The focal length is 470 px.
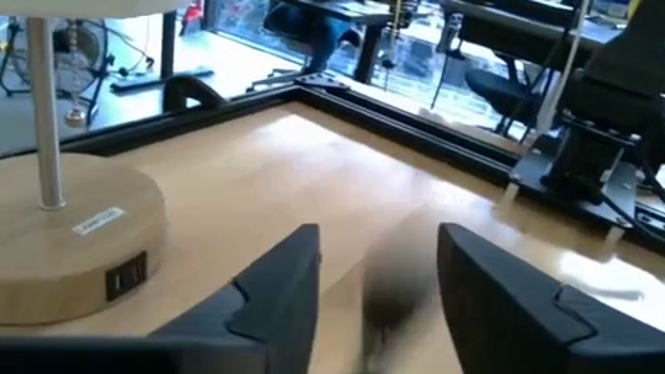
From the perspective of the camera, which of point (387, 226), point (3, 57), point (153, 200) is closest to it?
point (153, 200)

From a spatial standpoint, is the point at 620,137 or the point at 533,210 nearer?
the point at 620,137

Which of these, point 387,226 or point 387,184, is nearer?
point 387,226

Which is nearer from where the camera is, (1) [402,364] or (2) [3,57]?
(1) [402,364]

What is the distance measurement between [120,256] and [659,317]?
1.368 ft

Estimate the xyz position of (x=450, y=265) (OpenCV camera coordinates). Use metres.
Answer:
(0.022, 0.015, 0.090)

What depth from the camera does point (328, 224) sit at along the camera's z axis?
1.350ft

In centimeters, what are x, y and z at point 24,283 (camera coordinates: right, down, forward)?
(-16.3, 5.1, 24.5)

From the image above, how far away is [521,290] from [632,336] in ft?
0.052

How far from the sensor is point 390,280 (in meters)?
0.363

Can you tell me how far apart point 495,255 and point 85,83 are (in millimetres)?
2951

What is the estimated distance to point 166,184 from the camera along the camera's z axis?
1.349 ft

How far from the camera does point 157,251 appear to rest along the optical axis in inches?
12.27

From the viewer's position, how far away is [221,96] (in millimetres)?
552

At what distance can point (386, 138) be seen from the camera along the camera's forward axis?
618 mm

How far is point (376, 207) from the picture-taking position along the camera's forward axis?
455mm

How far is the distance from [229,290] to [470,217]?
1.420 feet

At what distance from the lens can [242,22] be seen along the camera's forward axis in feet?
11.041

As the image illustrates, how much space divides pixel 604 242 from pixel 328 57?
2.058 metres

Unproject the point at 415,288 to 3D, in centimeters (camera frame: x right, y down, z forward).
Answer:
(6.2, 7.7, 36.1)

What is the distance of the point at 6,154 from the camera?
0.365m

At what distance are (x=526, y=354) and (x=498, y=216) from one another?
0.457 metres

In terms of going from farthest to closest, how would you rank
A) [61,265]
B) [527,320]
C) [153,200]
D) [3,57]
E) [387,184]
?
1. [3,57]
2. [387,184]
3. [153,200]
4. [61,265]
5. [527,320]
